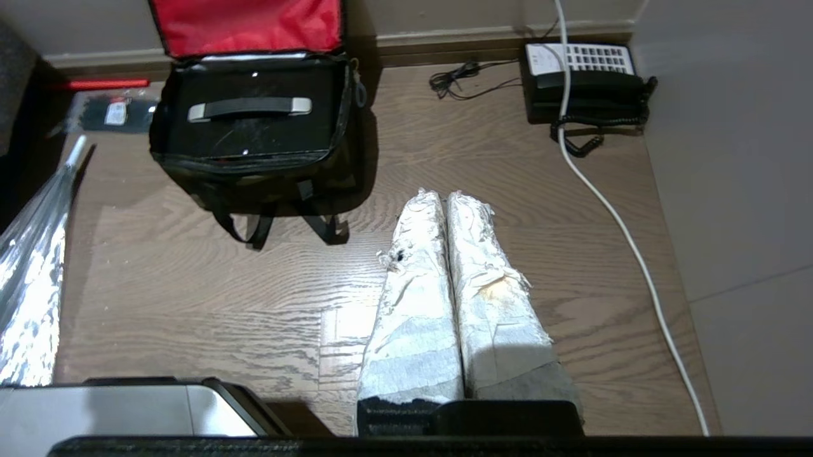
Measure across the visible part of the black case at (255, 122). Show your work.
Real size ≈ 33.7 cm
Edges: (255, 49), (255, 248)
Size in pixels = 248 - 49 = 199 px
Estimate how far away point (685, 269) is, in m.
0.662
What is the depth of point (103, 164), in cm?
79.9
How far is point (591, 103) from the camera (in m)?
0.734
